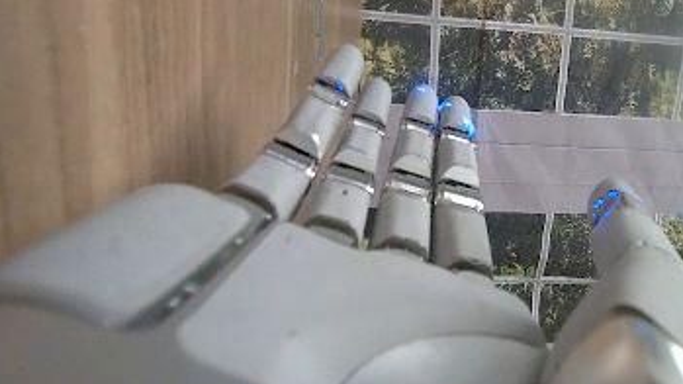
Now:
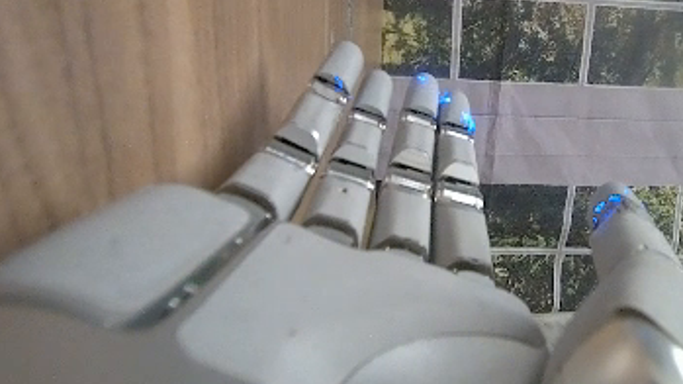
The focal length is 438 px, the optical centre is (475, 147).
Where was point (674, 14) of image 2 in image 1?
[647, 46]
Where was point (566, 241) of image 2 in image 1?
[544, 270]
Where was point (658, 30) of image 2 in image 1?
[632, 61]
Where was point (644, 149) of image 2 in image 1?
[621, 178]
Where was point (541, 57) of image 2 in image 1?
[517, 86]
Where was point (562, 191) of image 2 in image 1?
[540, 218]
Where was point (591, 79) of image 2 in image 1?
[568, 108]
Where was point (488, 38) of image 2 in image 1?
[465, 66]
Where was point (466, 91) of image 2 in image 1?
hidden
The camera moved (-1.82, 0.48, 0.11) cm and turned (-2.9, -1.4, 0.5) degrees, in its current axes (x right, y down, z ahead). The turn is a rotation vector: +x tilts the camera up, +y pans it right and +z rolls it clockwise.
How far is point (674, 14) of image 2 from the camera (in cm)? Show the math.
Same point in image 1: (647, 46)
Lens distortion: small, but non-square pixels can throw off triangulation
Estimated depth ≈ 65.7 cm
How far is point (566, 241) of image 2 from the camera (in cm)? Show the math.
Same point in image 1: (544, 270)
Lens distortion: small, but non-square pixels can throw off triangulation
Estimated depth ≈ 74.5 cm
